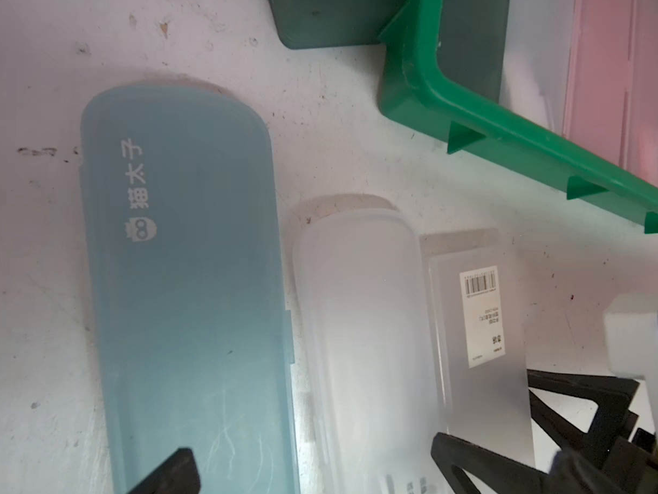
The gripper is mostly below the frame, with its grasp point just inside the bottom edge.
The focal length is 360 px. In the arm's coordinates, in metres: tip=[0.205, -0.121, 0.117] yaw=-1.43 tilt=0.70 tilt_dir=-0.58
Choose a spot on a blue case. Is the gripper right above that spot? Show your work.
Blue case: pixel (194, 335)
Spot straight below the gripper: (277, 382)
Offset right in the image ≈ -0.037 m
Offset up in the image ≈ 0.024 m
Image right, in the arm's axes = (cos(yaw), sin(yaw)) = (cos(-1.43), sin(-1.43)) = (0.140, -0.990)
Image up, in the arm's axes = (-sin(yaw), cos(yaw)) = (0.990, 0.140)
Move = offset right × image right + offset up × image up = -0.037 × (0.140, -0.990) + 0.024 × (0.990, 0.140) = (0.019, 0.040) m
New position = tip + move = (0.205, -0.121) + (0.019, 0.040) = (0.224, -0.081) m
Length of the move = √(0.019² + 0.040²) = 0.044 m
Lined up (within 0.02 m)? 0.044 ≥ 0.02, so no
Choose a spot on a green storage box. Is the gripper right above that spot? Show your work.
Green storage box: pixel (424, 101)
Spot straight below the gripper: (277, 382)
Offset right in the image ≈ 0.056 m
Offset up in the image ≈ 0.124 m
Image right, in the arm's axes = (cos(yaw), sin(yaw)) = (cos(-1.43), sin(-1.43)) = (0.140, -0.990)
Image up, in the arm's axes = (-sin(yaw), cos(yaw)) = (0.990, 0.140)
Move = offset right × image right + offset up × image up = 0.056 × (0.140, -0.990) + 0.124 × (0.990, 0.140) = (0.131, -0.038) m
New position = tip + move = (0.205, -0.121) + (0.131, -0.038) = (0.336, -0.159) m
Length of the move = √(0.131² + (-0.038)²) = 0.136 m
Lined up (within 0.02 m)? 0.136 ≥ 0.02, so no
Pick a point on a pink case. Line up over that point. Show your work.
Pink case: pixel (597, 80)
Spot straight below the gripper: (277, 382)
Offset right in the image ≈ 0.249 m
Offset up in the image ≈ 0.195 m
Image right, in the arm's axes = (cos(yaw), sin(yaw)) = (cos(-1.43), sin(-1.43)) = (0.140, -0.990)
Image up, in the arm's axes = (-sin(yaw), cos(yaw)) = (0.990, 0.140)
Move = offset right × image right + offset up × image up = 0.249 × (0.140, -0.990) + 0.195 × (0.990, 0.140) = (0.228, -0.219) m
New position = tip + move = (0.205, -0.121) + (0.228, -0.219) = (0.433, -0.340) m
Length of the move = √(0.228² + (-0.219)²) = 0.316 m
Lined up to begin with (within 0.02 m)? 0.316 ≥ 0.02, so no
